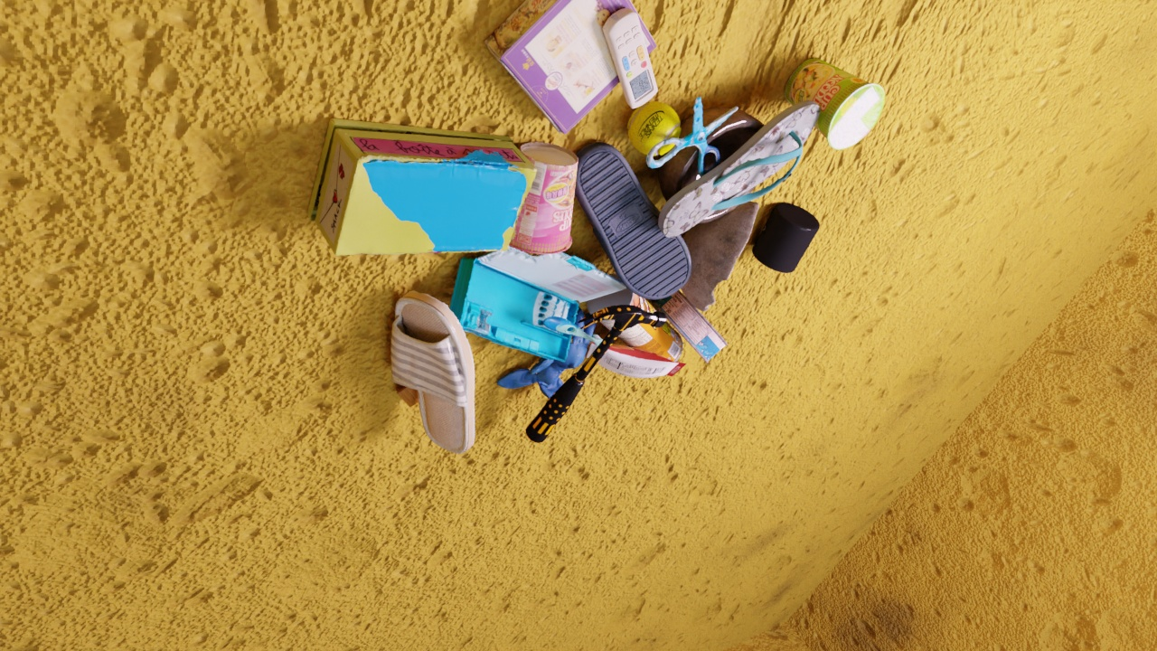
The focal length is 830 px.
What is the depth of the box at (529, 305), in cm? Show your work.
Edge pixels: (451, 308), (623, 288)
Actual span: about 23.2 cm
Span in the image = sqrt((623 - 451)^2 + (308 - 288)^2) = 173 px
Depth = focal length * actual span / span in the image = 830 * 23.2 / 173 = 111.3 cm
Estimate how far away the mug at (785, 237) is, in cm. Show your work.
Edge pixels: (801, 207), (766, 266)
Actual span: about 11.3 cm
Span in the image = sqrt((801 - 766)^2 + (266 - 207)^2) = 69 px
Depth = focal length * actual span / span in the image = 830 * 11.3 / 69 = 135.9 cm
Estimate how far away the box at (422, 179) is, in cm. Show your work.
Edge pixels: (314, 186), (520, 209)
Actual span: about 22.6 cm
Span in the image = sqrt((520 - 314)^2 + (209 - 186)^2) = 207 px
Depth = focal length * actual span / span in the image = 830 * 22.6 / 207 = 90.6 cm
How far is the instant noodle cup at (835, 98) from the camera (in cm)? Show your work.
Edge pixels: (786, 85), (875, 124)
Actual span: about 13.5 cm
Span in the image = sqrt((875 - 786)^2 + (124 - 85)^2) = 97 px
Depth = focal length * actual span / span in the image = 830 * 13.5 / 97 = 115.5 cm
